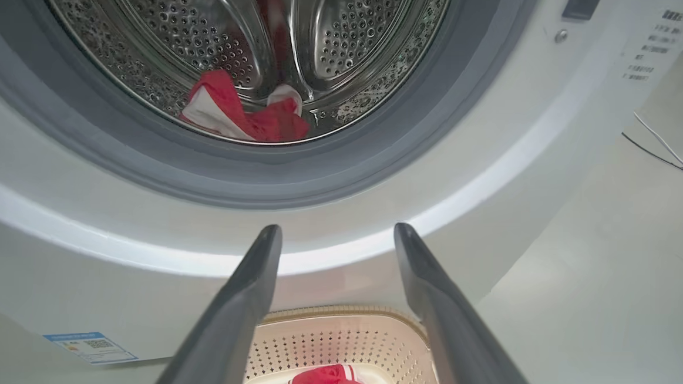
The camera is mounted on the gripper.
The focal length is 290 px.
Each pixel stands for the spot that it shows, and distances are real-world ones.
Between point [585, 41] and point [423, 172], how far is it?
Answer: 5.0 inches
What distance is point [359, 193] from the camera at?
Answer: 9.3 inches
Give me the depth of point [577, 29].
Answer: 6.7 inches
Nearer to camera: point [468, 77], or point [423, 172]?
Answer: point [468, 77]
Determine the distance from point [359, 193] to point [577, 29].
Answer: 6.8 inches
